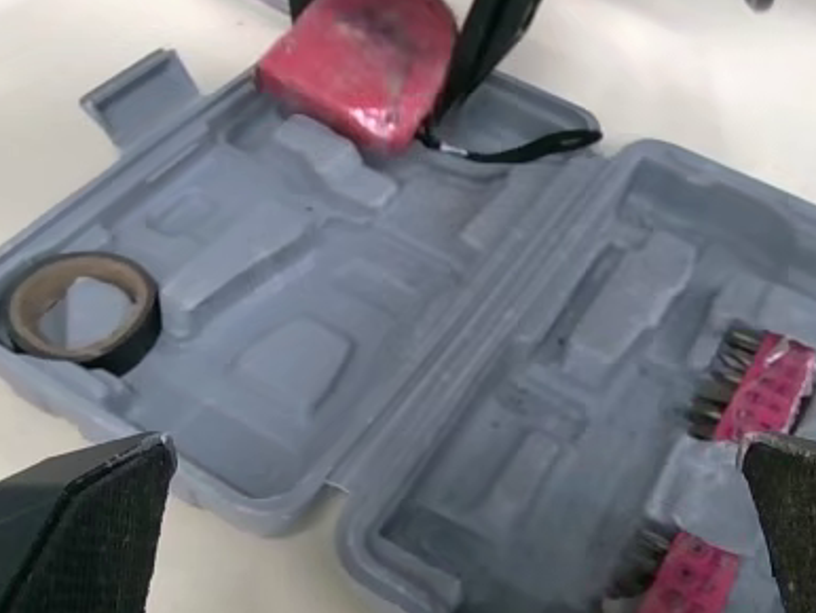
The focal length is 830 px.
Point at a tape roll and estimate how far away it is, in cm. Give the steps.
Position in the image: (47, 282)
Edges: (11, 291), (159, 325)
Span in pixels = √((159 − 11)² + (325 − 291)²) = 152 px
Physical span ≈ 4.5 cm
Distance = focal length × physical span / span in pixels = 830 × 4.5 / 152 = 24.6 cm
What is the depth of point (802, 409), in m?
0.23
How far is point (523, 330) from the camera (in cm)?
23.8
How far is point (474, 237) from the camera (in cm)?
25.9
